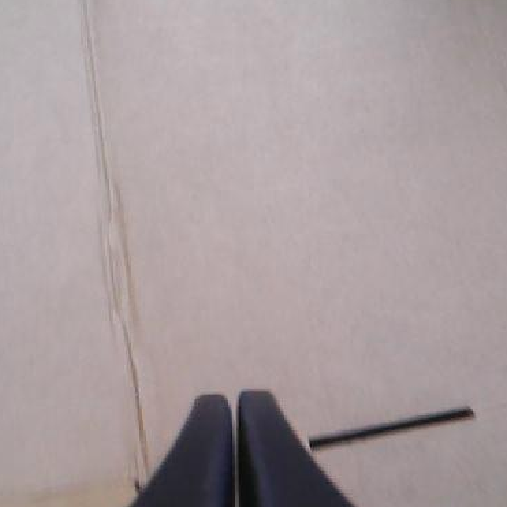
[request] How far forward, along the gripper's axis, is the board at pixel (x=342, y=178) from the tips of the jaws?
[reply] 20.6 cm forward.
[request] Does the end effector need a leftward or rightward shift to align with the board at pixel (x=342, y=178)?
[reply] Right, I think.
